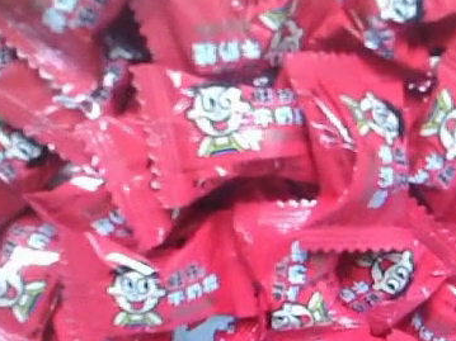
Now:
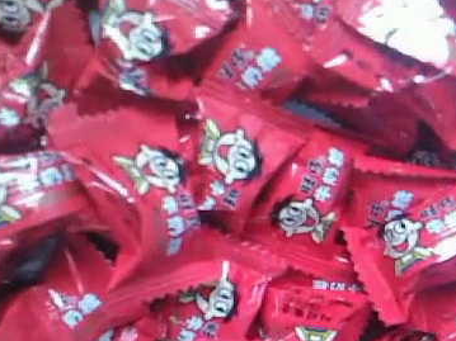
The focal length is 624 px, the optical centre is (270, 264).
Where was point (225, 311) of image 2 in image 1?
[395, 289]
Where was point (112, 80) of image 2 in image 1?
[355, 36]
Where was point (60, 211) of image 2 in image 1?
[282, 151]
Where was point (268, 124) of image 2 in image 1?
out of view
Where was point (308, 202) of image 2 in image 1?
out of view
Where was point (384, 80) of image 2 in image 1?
out of view
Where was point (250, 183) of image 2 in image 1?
out of view
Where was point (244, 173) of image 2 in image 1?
out of view
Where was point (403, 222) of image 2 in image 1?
out of view
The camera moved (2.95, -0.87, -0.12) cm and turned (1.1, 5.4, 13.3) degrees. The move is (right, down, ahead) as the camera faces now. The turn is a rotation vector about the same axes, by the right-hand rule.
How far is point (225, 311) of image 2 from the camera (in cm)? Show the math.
In image 1: (395, 289)
Lens distortion: small
Without the rotation = (395, 289) rotated by (-1.1, -5.4, -13.3) degrees = (339, 278)
Shift in x = 339 − 225 = 114 px
Pixels from centre = 339 − 270 = 69 px
Depth = (focal length × move right − pixels from centre × move ahead) ÷ shift = (624 × 2.95 − 69 × (-0.12)) ÷ 114 = (1840.8 − (-8.28)) ÷ 114 = 1849.08 ÷ 114 = 16.2 cm
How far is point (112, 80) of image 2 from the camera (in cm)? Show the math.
In image 1: (355, 36)
Lens distortion: small
Without the rotation = (355, 36) rotated by (-1.1, -5.4, -13.3) degrees = (243, 44)
Shift in x = 243 − 112 = 131 px
Pixels from centre = 243 − 270 = -27 px
Depth = (focal length × move right − pixels from centre × move ahead) ÷ shift = (624 × 2.95 − (-27) × (-0.12)) ÷ 131 = (1840.8 − 3.24) ÷ 131 = 1837.56 ÷ 131 = 14.0 cm
